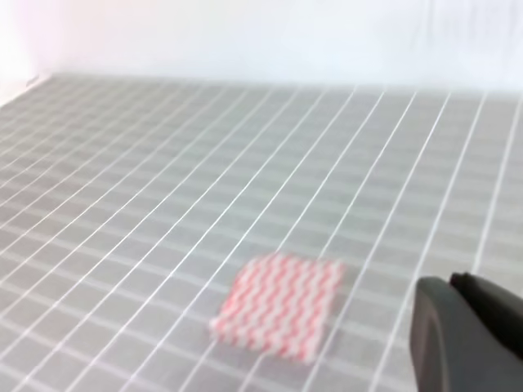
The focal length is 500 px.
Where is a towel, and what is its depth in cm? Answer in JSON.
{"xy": [279, 306], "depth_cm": 47.6}
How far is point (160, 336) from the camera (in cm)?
47.1
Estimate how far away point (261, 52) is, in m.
0.86
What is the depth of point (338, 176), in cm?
64.0
